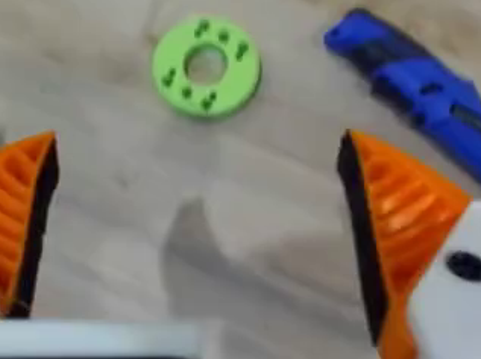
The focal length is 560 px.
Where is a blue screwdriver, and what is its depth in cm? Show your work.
Pixel: (440, 108)
Endpoints: (431, 141), (476, 90)
Apparent size = √((476 - 431)² + (141 - 90)²) = 68 px
Actual size ≈ 5.0 cm
Depth = focal length × actual size / apparent size = 560 × 5.0 / 68 = 41.2 cm
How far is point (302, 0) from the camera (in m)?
0.485
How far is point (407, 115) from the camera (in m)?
0.436
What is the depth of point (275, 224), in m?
0.445
